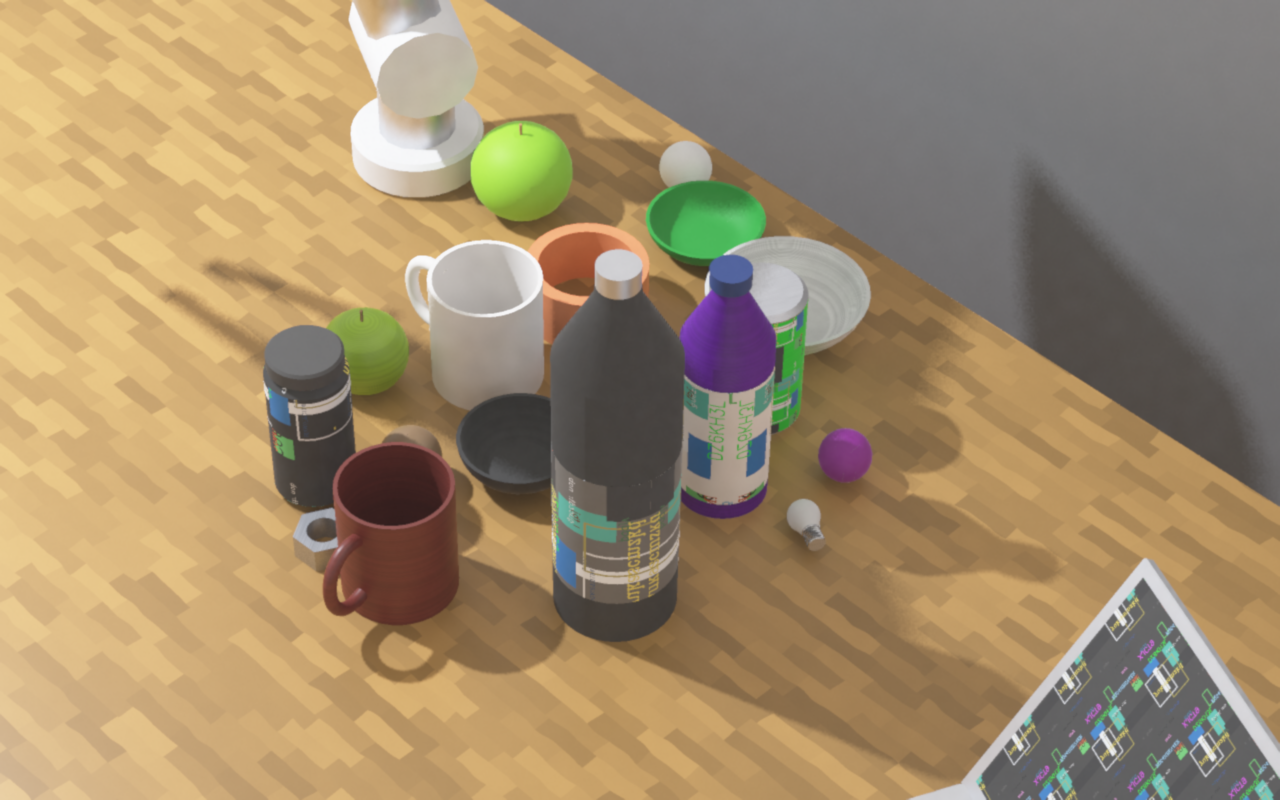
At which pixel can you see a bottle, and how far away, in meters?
[616, 459], 1.869 meters

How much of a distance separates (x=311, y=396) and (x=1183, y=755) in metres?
0.655

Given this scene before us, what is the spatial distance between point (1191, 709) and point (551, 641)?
1.539 ft

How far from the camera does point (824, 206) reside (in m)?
2.672

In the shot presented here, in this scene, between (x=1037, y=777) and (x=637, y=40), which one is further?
(x=637, y=40)

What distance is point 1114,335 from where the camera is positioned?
2.463 metres

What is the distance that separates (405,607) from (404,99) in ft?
1.551

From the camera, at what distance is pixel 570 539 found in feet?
6.365

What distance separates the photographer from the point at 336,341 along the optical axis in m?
2.016

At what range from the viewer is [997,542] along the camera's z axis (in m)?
2.068

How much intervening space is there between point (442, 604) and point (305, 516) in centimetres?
12.4

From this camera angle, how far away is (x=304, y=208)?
2325 millimetres

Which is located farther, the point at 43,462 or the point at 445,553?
the point at 43,462

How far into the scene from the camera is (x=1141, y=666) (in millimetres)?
1786

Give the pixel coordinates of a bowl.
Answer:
(703, 220)

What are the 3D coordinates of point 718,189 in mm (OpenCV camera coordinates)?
(64, -170, 2317)

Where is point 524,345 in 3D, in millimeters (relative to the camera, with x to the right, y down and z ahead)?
(-86, -40, 2126)

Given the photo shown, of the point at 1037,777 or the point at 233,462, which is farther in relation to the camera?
the point at 233,462

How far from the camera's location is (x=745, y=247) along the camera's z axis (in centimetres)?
224.5
